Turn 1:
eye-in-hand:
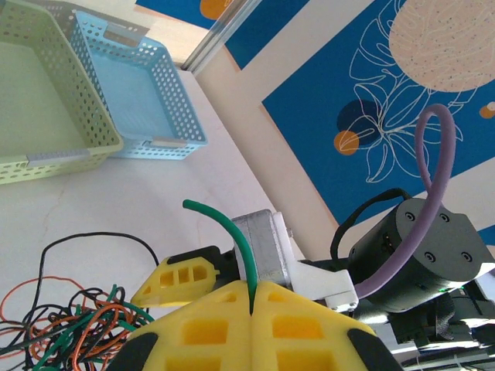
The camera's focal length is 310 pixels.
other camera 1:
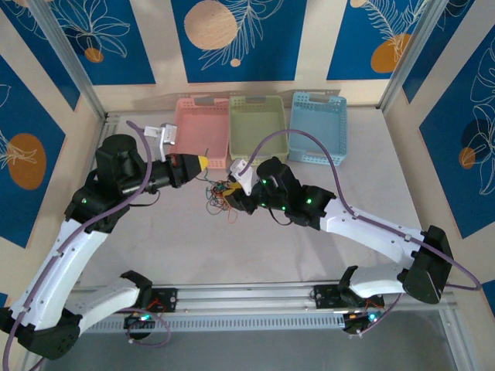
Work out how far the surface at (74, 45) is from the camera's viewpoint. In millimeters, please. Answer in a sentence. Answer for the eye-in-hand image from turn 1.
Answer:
Along the camera's viewing axis, the surface at (74, 45) is 566 mm out.
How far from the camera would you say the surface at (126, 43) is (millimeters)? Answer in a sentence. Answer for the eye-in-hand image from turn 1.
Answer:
The photo places the surface at (126, 43) at a depth of 672 mm.
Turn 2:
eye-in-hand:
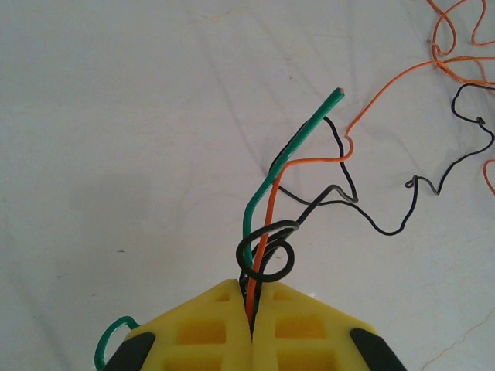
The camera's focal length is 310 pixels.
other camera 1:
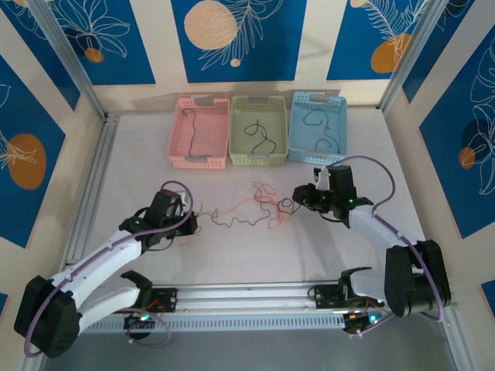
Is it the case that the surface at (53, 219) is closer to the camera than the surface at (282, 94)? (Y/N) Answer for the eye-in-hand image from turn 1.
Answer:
Y.
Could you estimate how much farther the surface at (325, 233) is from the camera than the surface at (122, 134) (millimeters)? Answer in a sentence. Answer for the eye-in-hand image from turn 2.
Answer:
The depth of the surface at (325, 233) exceeds that of the surface at (122, 134) by 43 mm.
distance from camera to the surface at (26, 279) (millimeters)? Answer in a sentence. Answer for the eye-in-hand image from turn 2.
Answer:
From the lens, the surface at (26, 279) is about 125 mm away.
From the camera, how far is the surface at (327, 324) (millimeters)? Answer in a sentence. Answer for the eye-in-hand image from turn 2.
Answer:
The photo places the surface at (327, 324) at a depth of 66 mm.
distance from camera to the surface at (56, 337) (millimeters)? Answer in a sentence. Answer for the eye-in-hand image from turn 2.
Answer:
The surface at (56, 337) appears at a camera distance of 129 mm.
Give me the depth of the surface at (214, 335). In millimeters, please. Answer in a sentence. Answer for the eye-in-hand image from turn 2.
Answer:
The surface at (214, 335) has a depth from the camera of 73 mm.
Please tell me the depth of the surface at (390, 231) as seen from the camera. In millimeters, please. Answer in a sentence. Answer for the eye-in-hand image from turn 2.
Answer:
From where the picture was taken, the surface at (390, 231) is about 207 mm away.
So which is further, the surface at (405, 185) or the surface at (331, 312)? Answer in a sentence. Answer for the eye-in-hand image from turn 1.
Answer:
Of the pair the surface at (405, 185) and the surface at (331, 312), the one farther out is the surface at (405, 185).
